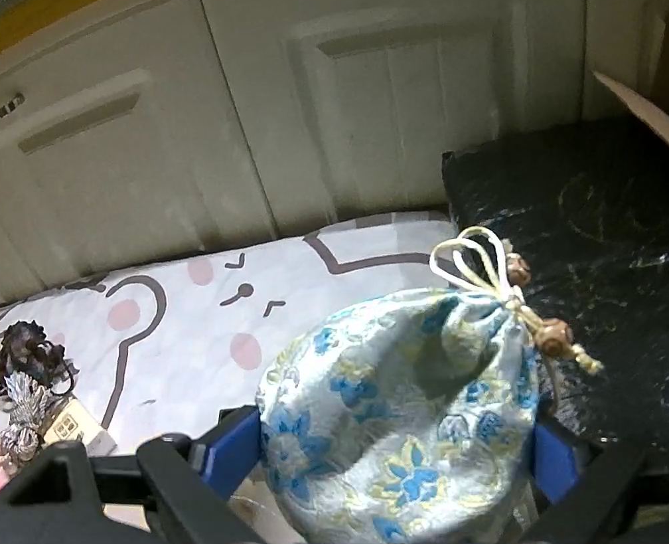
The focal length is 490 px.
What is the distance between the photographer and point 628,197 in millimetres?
343

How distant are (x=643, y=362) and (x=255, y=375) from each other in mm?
298

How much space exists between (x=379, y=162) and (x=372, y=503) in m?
0.42

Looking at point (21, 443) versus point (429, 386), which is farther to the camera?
point (21, 443)

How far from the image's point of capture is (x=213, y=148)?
47.2 centimetres

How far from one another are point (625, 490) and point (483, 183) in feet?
1.21

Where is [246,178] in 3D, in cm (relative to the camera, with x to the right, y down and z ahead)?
(-9.0, -9.4, 49.6)

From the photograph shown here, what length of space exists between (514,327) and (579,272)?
0.23 m

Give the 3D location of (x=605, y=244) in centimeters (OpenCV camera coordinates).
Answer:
(19.1, -2.1, 31.8)

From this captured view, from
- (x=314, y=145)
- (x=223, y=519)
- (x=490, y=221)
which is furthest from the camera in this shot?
(x=314, y=145)

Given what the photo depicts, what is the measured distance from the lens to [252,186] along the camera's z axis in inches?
19.84

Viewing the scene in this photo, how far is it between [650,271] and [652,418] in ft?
0.36

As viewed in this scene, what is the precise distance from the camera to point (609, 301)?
28.6 cm

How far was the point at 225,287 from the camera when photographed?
1.627 ft

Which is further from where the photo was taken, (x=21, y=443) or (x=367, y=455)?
(x=21, y=443)

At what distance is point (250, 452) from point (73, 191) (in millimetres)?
480

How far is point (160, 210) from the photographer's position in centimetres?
51.7

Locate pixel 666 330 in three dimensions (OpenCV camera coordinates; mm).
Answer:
(204, 35, 258)

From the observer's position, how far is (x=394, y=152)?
18.92 inches

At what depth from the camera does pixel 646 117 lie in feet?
1.10

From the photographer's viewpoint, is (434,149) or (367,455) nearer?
(367,455)

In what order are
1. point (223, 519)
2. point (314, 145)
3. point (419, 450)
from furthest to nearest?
1. point (314, 145)
2. point (419, 450)
3. point (223, 519)

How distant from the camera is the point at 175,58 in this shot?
1.334ft
